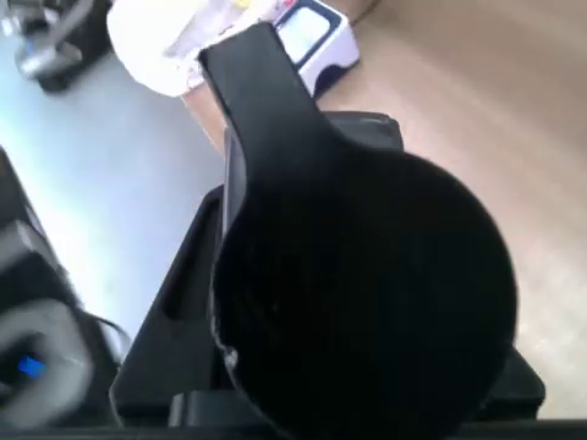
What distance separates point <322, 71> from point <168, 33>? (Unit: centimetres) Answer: 31.0 centimetres
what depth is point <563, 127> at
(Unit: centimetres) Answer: 41.3 centimetres
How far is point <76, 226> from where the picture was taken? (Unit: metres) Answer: 1.584 metres
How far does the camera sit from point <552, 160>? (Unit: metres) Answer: 0.404 metres
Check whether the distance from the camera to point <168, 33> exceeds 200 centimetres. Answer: No
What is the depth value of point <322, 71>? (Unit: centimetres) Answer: 49.2 centimetres
